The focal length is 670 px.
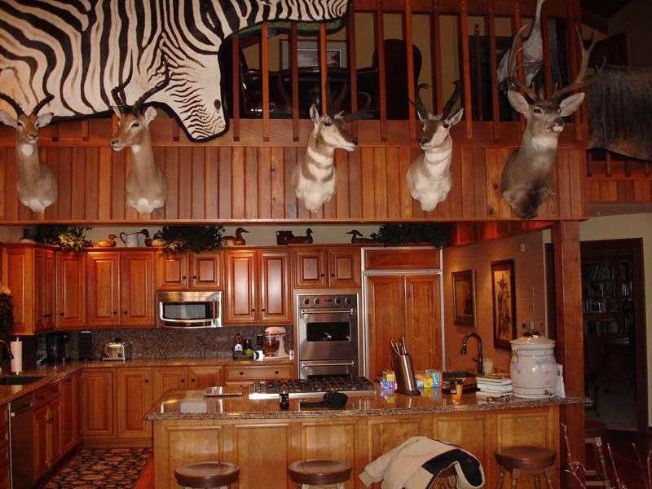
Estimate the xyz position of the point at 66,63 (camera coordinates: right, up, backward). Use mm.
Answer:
(-1642, 1142, -4254)

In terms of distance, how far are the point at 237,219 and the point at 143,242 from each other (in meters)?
3.94

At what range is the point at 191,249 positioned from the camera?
298 inches

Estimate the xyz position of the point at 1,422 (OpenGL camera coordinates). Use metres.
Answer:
(-2.38, -1.31, -4.93)

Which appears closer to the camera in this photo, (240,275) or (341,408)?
(341,408)

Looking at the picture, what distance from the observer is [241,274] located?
306 inches

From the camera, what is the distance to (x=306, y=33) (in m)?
4.58

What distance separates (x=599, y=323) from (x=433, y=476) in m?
5.78

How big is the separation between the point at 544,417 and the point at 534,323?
66.5 inches

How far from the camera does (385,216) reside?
4531 mm

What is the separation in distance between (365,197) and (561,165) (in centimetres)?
143

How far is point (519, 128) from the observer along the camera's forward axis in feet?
15.2

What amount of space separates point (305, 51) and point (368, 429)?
5365mm

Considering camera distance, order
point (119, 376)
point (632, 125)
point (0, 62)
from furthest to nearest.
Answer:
point (119, 376)
point (632, 125)
point (0, 62)

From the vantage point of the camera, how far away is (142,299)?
25.3 feet

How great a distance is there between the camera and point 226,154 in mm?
4438

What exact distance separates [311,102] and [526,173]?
5.18 ft

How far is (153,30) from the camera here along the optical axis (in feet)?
14.2

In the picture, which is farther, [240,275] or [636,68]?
[240,275]

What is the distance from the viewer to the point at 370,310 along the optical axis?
7.89 m

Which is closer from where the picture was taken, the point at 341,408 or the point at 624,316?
the point at 341,408

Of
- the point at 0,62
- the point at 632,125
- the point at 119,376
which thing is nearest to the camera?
the point at 0,62

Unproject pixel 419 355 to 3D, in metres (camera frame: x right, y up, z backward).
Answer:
(1.11, -1.32, -8.00)
